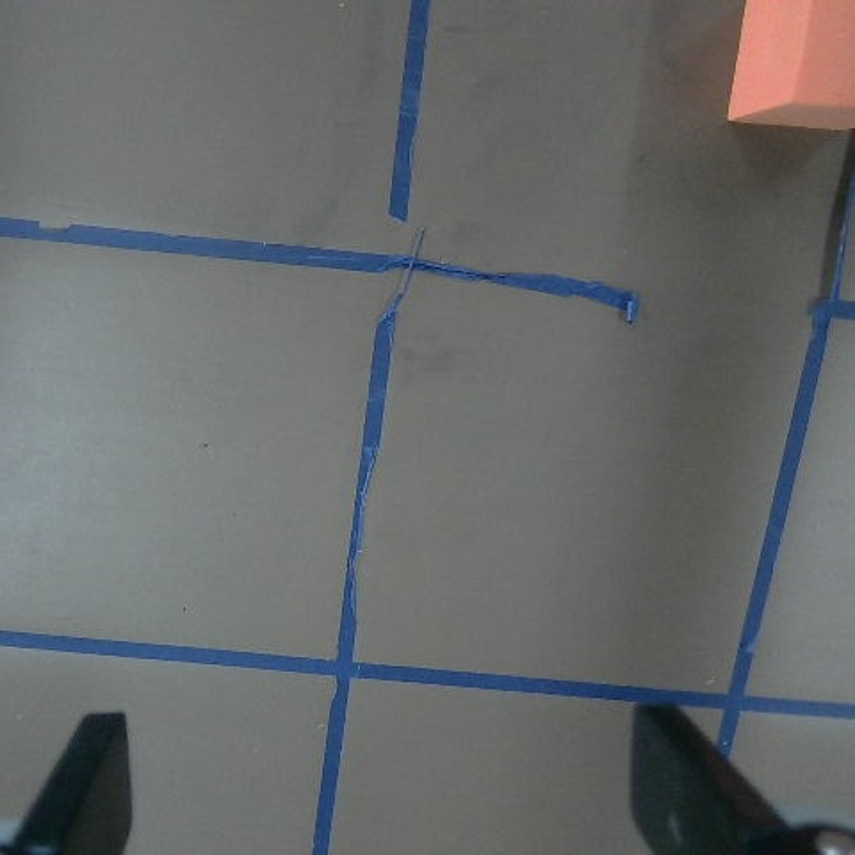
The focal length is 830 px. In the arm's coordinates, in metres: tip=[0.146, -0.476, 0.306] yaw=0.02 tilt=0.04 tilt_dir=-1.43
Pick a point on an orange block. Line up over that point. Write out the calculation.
Orange block: pixel (811, 65)
Spot straight below the gripper: (335, 452)
Gap right in the picture ≈ 0.218 m
Gap up in the picture ≈ 0.185 m
Picture right, in the arm's axes = (cos(yaw), sin(yaw)) = (cos(0.02), sin(0.02)) = (1.000, 0.020)
Picture up, in the arm's axes = (-sin(yaw), cos(yaw)) = (-0.020, 1.000)
Move = gap right × picture right + gap up × picture up = 0.218 × (1.000, 0.020) + 0.185 × (-0.020, 1.000) = (0.214, 0.189) m
Target = tip + move = (0.146, -0.476) + (0.214, 0.189) = (0.360, -0.287) m
Distance to move = √(0.214² + 0.189²) = 0.286 m
Lined up already (within 0.02 m)? 0.286 ≥ 0.02, so no
